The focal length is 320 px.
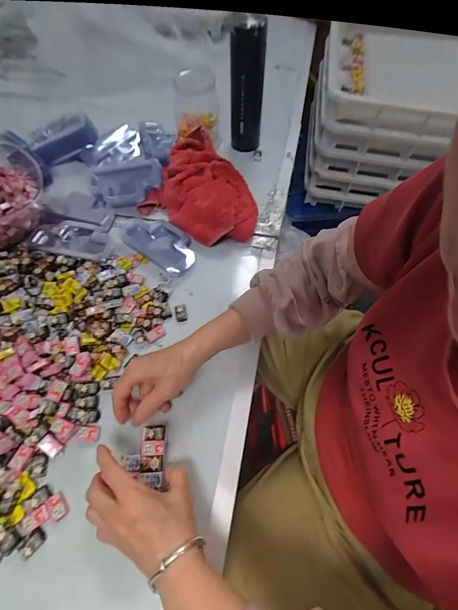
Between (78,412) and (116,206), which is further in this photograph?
(116,206)

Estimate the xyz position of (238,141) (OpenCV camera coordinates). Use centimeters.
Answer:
(2.0, -34.9, 68.8)

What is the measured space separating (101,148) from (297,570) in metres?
0.760

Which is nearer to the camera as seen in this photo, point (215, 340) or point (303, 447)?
point (215, 340)

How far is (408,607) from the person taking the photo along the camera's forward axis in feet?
1.157

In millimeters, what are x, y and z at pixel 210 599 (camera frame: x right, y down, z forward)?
(-15, 240, 263)

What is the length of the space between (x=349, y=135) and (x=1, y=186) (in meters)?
0.720

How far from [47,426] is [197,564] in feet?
0.820

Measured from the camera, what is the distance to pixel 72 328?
46.1cm

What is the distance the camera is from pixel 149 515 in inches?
11.82

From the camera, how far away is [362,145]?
2.461ft

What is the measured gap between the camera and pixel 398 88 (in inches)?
25.00

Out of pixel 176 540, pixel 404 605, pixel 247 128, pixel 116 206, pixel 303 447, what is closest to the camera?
pixel 176 540

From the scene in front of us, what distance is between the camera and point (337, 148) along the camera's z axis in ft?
2.519

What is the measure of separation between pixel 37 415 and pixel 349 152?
816 mm

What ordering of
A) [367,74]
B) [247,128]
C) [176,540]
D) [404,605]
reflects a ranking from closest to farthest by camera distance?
[176,540], [404,605], [247,128], [367,74]

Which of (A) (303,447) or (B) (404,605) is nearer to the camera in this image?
(B) (404,605)

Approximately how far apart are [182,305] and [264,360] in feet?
0.600

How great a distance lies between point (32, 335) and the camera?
1.427 ft

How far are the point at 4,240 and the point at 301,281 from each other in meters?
0.468

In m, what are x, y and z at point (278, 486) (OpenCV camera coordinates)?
(0.070, 0.259, 0.461)

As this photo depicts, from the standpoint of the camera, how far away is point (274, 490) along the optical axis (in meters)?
0.457

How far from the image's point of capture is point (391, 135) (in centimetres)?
71.5
